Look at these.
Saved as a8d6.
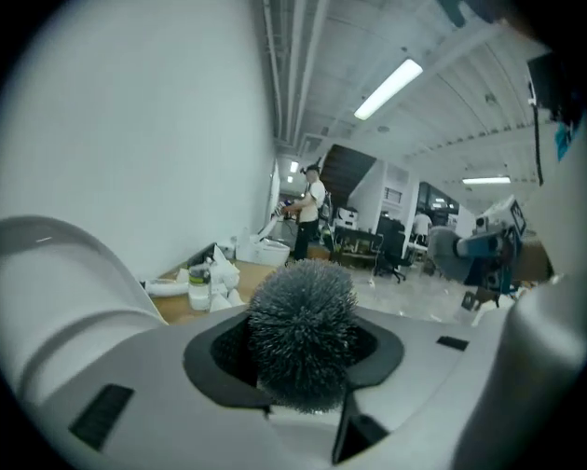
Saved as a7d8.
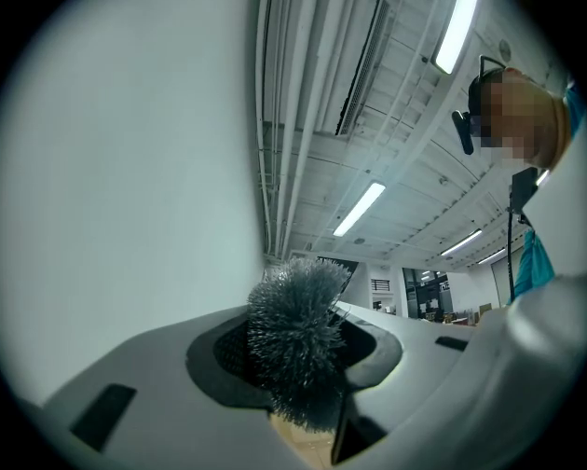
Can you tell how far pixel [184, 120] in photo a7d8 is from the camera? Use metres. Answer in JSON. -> {"answer_m": 0.35}
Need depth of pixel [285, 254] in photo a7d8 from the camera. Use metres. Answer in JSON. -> {"answer_m": 3.47}
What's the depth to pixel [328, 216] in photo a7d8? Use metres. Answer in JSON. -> {"answer_m": 2.41}
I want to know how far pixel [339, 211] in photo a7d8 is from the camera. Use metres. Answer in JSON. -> {"answer_m": 2.26}
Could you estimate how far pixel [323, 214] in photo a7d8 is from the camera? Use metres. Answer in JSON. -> {"answer_m": 2.36}
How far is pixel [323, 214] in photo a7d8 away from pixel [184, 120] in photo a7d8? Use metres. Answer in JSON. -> {"answer_m": 2.20}
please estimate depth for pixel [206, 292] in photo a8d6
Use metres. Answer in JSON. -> {"answer_m": 0.33}
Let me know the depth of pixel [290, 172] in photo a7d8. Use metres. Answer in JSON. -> {"answer_m": 1.68}
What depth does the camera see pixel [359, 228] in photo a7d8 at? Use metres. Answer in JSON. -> {"answer_m": 2.60}
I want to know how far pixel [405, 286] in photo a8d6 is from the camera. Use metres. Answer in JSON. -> {"answer_m": 2.32}
